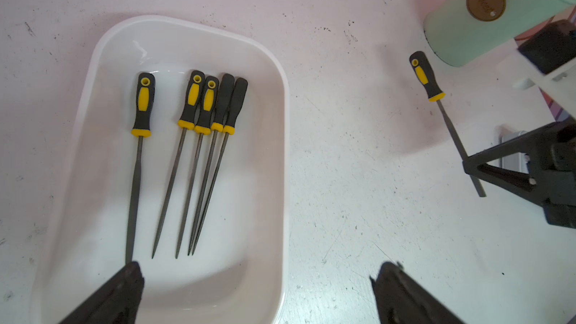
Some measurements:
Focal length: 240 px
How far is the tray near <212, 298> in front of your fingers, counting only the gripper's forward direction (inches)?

About 3.0 inches.

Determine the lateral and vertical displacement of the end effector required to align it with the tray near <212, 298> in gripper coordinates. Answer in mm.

Left: 43 millimeters and down: 139 millimeters.

